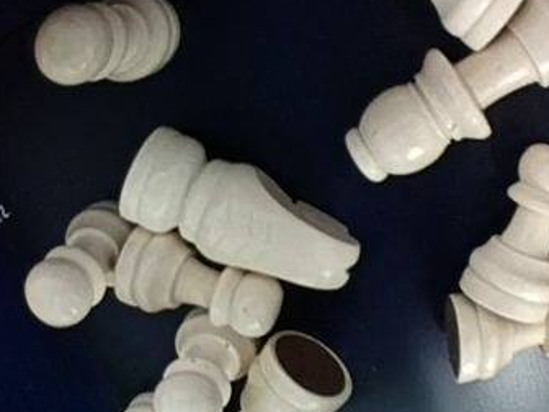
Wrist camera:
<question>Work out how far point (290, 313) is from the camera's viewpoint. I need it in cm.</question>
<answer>10.6 centimeters or so.</answer>
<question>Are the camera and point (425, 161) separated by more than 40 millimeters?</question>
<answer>Yep</answer>
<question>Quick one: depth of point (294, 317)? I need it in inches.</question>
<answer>It's about 4.2 inches away.</answer>
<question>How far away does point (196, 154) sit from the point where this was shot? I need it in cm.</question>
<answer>Somewhere near 8.8 centimeters.</answer>
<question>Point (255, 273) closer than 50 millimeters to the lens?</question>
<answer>Nope</answer>
